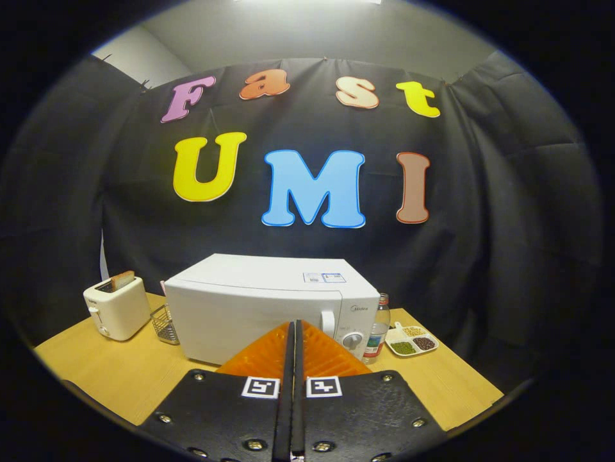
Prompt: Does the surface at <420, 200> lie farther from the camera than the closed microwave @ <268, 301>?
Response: Yes

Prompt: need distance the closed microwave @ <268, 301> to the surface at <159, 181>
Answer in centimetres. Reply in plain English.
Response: The Euclidean distance from the closed microwave @ <268, 301> to the surface at <159, 181> measures 72.9 cm.

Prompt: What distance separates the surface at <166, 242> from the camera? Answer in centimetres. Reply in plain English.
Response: The surface at <166, 242> appears at a camera distance of 67.9 cm.

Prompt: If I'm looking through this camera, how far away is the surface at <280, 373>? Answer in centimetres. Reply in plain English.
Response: The camera sees the surface at <280, 373> at a depth of 7.6 cm.

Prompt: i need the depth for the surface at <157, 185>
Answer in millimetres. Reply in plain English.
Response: From the lens, the surface at <157, 185> is about 667 mm away.

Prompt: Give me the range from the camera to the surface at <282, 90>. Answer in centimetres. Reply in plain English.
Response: The distance from the camera to the surface at <282, 90> is 67.3 cm.

